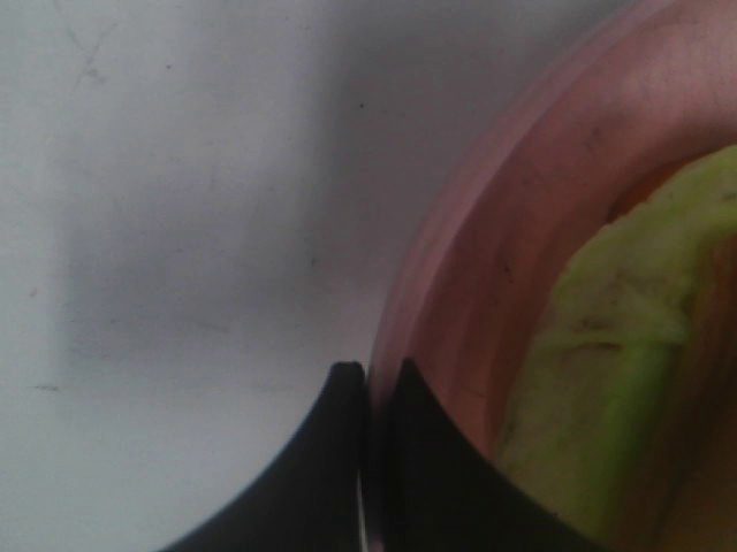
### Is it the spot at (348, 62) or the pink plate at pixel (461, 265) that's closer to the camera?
the pink plate at pixel (461, 265)

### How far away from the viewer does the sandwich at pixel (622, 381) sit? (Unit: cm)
12.3 centimeters

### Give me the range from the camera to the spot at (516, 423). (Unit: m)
0.129 meters

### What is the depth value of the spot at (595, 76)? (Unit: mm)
123 millimeters

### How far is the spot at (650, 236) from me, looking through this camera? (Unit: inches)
4.9 inches

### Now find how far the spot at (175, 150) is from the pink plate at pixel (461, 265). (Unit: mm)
75 millimeters

